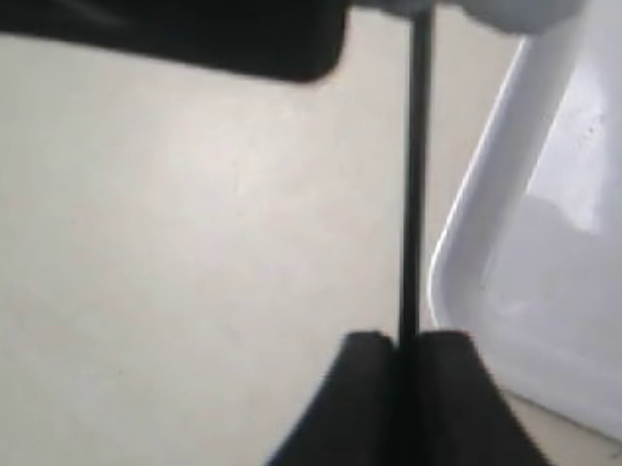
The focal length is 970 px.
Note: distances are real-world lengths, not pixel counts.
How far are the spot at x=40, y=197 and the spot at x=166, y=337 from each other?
106 mm

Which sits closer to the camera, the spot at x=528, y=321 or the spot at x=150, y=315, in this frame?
the spot at x=528, y=321

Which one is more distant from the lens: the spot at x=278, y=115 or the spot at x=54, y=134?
the spot at x=54, y=134

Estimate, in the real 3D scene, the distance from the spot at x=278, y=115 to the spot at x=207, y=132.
35 mm

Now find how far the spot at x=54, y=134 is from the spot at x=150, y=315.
113 mm

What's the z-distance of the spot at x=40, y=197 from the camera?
451 mm

